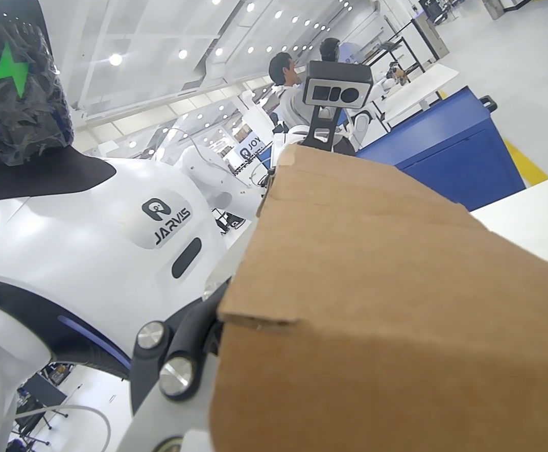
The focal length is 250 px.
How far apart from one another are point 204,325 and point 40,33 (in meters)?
0.41

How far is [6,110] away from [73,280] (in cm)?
20.9

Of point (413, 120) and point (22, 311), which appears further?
point (413, 120)

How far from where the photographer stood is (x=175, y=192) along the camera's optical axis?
34.7 cm

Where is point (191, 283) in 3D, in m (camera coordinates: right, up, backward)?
(-0.113, -0.080, -0.343)

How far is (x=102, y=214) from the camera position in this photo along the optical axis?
0.27 m

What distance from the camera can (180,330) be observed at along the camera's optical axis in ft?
0.24

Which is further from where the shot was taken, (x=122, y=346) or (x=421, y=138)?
(x=421, y=138)

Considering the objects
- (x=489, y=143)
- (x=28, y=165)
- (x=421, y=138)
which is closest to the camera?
(x=28, y=165)

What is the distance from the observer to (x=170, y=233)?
0.999 ft

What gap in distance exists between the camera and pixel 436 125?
38.81 inches

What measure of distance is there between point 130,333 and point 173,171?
0.24 m

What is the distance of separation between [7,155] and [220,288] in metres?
0.36

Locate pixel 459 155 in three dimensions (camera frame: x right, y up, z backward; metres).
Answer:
(0.673, 0.255, -0.872)

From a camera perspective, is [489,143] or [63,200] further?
[489,143]

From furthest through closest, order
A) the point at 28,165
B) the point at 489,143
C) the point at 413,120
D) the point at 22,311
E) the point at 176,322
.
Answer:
the point at 413,120, the point at 489,143, the point at 28,165, the point at 22,311, the point at 176,322

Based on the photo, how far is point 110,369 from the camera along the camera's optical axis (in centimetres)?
28.7

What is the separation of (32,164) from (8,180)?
3.3cm

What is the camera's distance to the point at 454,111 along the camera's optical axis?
0.96m

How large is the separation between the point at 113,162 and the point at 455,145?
3.430ft

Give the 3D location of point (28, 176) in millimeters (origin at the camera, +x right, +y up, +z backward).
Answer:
(-305, 60, -270)

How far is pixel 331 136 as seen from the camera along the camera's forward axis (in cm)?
28.8

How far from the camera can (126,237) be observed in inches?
10.56
